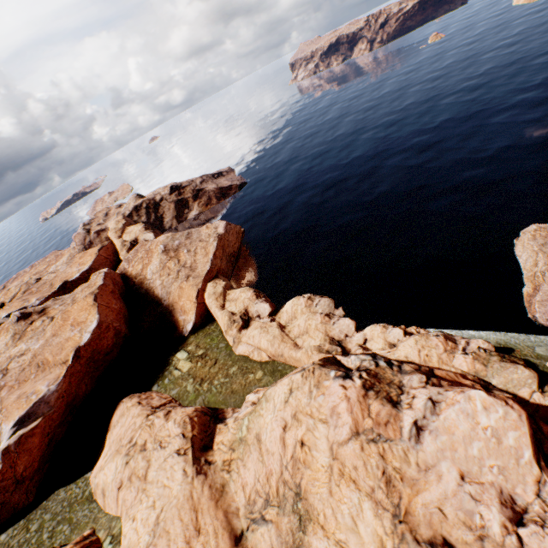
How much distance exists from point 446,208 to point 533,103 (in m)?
34.2

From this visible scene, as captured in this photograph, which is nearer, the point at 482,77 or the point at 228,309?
the point at 228,309

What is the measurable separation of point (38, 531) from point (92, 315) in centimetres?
2290

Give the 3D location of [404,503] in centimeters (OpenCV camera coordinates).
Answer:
(745, 1307, 1564)

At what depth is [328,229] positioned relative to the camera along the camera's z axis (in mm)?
49812

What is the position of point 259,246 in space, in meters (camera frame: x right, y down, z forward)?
(-3.03, -5.63, 55.47)

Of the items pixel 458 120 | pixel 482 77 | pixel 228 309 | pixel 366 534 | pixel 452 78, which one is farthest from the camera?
pixel 452 78

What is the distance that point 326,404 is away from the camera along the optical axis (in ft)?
62.4

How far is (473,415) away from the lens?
16.7m

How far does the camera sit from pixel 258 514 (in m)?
18.2

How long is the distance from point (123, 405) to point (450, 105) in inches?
3459

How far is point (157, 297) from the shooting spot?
1927 inches

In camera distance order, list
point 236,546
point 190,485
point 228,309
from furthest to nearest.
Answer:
1. point 228,309
2. point 190,485
3. point 236,546

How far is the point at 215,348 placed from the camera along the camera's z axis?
3753 cm

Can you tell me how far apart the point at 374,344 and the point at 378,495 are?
48.2 ft

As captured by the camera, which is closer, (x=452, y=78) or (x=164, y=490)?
(x=164, y=490)

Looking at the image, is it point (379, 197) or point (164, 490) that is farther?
point (379, 197)

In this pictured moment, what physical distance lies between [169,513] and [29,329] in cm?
4442

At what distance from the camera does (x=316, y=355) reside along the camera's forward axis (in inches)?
1080

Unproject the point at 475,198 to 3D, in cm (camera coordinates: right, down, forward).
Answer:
(2992, -1124, 4066)

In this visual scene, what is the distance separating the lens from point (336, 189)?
59000 mm

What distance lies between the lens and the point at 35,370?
117 ft

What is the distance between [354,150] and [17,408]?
7745 centimetres
